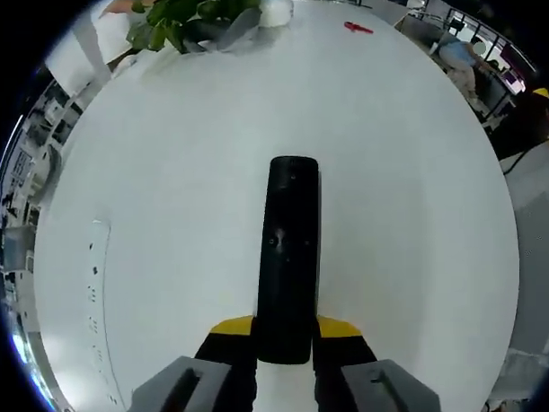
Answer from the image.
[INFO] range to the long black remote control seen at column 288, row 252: 11.0 centimetres
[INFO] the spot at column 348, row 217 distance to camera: 14.6 centimetres
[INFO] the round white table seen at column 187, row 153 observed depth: 18.4 centimetres
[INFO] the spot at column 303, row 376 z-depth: 10.4 centimetres
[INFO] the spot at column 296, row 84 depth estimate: 20.8 centimetres
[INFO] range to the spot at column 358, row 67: 22.4 centimetres
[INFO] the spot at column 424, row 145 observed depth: 16.5 centimetres
